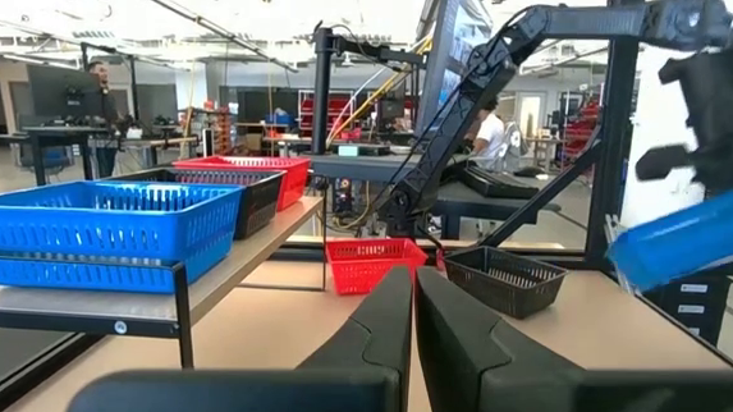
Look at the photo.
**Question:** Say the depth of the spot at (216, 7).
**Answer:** 390 centimeters.

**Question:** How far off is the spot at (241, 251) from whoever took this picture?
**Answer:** 38 centimeters.

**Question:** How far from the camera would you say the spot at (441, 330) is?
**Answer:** 7 centimeters.

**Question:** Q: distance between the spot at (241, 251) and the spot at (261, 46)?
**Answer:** 406 centimeters.

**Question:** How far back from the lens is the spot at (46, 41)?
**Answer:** 406 centimeters.

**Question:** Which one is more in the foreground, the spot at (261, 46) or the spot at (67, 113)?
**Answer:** The spot at (67, 113).

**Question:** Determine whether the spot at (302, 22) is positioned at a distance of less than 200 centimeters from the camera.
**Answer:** No.

